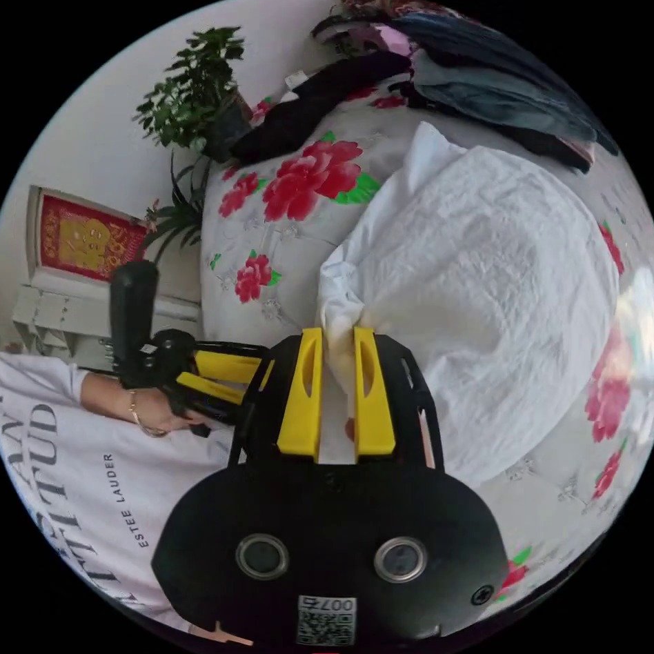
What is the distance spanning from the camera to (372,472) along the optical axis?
45 millimetres

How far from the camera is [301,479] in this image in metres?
0.04

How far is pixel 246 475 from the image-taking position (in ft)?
0.14

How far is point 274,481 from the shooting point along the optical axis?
4.3cm

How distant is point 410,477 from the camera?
1.69 inches

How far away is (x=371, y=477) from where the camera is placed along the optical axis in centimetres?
4.4
